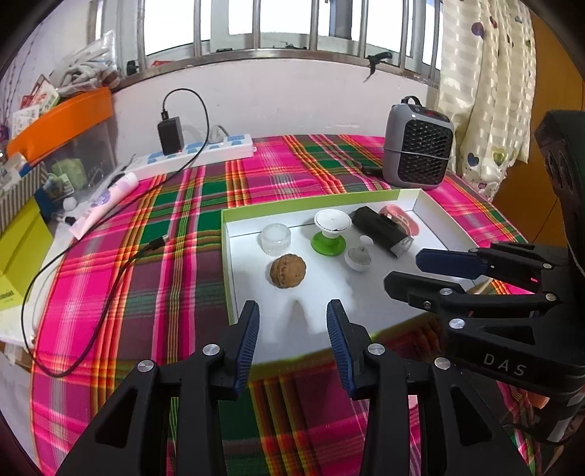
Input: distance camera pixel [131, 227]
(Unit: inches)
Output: 9.3 inches
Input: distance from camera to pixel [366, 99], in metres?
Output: 0.493 metres
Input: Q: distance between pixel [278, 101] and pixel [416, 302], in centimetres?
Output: 53.3 centimetres
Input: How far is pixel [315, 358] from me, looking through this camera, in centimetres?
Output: 12.3 centimetres
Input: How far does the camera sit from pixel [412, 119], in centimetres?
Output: 23.4 centimetres
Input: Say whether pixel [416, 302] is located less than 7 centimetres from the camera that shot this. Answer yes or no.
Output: no
